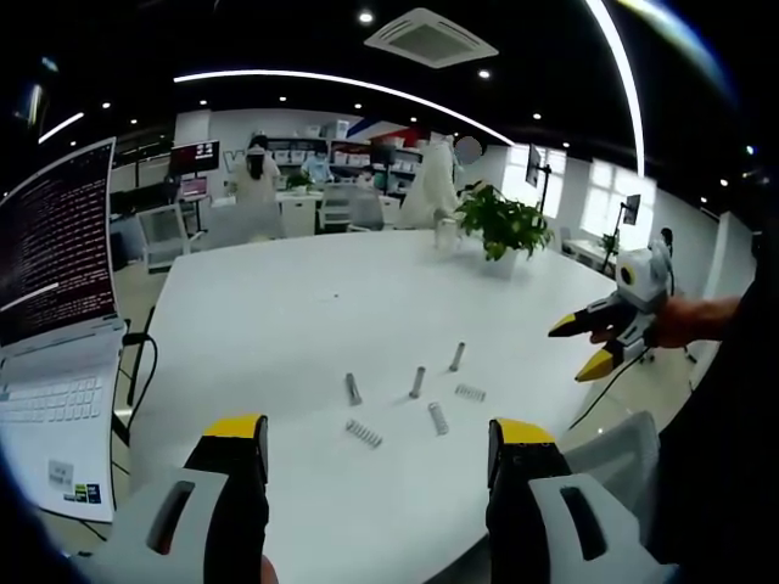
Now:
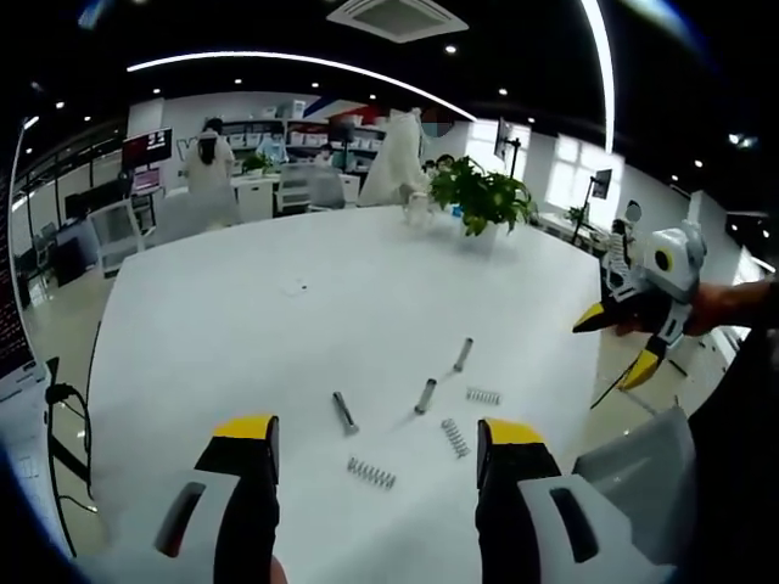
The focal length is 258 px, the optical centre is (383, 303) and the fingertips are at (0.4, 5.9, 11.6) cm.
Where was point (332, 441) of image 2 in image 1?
[339, 407]
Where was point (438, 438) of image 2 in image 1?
[425, 417]
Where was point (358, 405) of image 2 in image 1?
[364, 385]
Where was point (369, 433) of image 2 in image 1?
[369, 405]
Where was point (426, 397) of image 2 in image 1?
[418, 383]
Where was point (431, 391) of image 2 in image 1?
[421, 377]
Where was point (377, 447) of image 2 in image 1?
[374, 415]
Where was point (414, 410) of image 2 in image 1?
[409, 394]
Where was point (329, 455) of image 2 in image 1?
[335, 417]
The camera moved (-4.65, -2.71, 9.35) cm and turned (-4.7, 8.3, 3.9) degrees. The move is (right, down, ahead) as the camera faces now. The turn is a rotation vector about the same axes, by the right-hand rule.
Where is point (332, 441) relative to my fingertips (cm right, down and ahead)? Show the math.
In image 1: (339, 407)
Lens distortion: too large to triangulate
Depth ≈ 25.9 cm
Right of the camera ≈ -5.7 cm
Down from the camera ≈ 15.5 cm
Offset = (right, down, depth) − fingertips = (-5.7, 15.5, 25.9) − (0.4, 5.9, 11.6) = (-6.1, 9.6, 14.3) cm
Would the fingertips close on that exact spot? no
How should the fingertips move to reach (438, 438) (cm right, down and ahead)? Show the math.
In image 1: (425, 417)
Lens distortion: too large to triangulate
Depth ≈ 27.5 cm
Right of the camera ≈ 6.7 cm
Down from the camera ≈ 16.2 cm
Offset = (right, down, depth) − fingertips = (6.7, 16.2, 27.5) − (0.4, 5.9, 11.6) = (6.3, 10.3, 15.9) cm
Would the fingertips close on that exact spot? no
